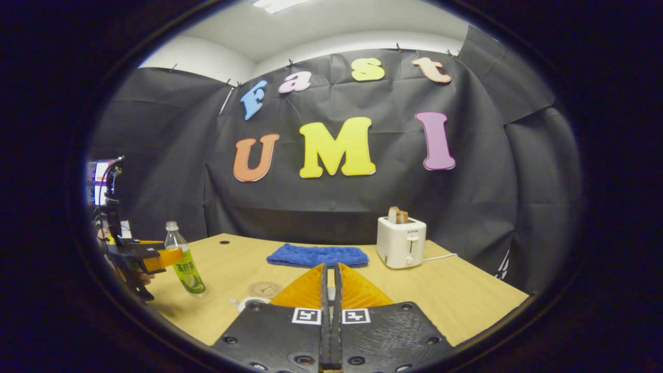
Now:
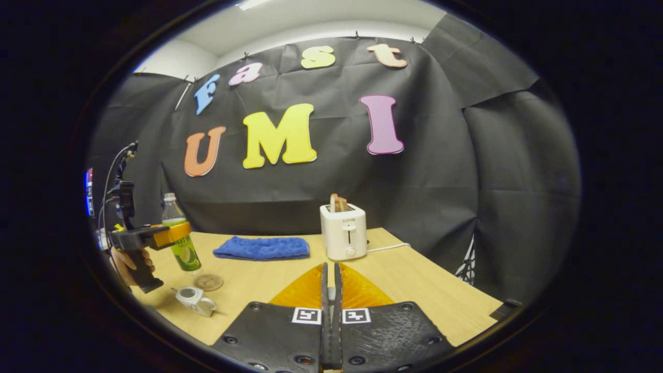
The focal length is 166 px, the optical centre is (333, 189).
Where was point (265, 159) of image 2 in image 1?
[323, 169]
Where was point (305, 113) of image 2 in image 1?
[363, 127]
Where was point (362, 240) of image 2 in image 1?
[421, 250]
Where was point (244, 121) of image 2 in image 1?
[300, 130]
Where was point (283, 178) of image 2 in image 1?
[341, 189]
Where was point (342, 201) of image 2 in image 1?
[403, 213]
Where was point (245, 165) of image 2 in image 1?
[302, 174]
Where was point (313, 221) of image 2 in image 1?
[369, 232]
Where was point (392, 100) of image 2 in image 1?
[444, 117]
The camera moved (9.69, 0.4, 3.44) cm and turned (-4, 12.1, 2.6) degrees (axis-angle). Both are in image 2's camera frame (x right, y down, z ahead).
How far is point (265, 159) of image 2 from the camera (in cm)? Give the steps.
Same point in image 1: (323, 169)
Lens distortion: too large to triangulate
Depth by eye ≈ 68.3 cm
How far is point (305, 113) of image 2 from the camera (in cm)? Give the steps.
Same point in image 1: (363, 127)
Lens distortion: too large to triangulate
Depth by eye ≈ 67.0 cm
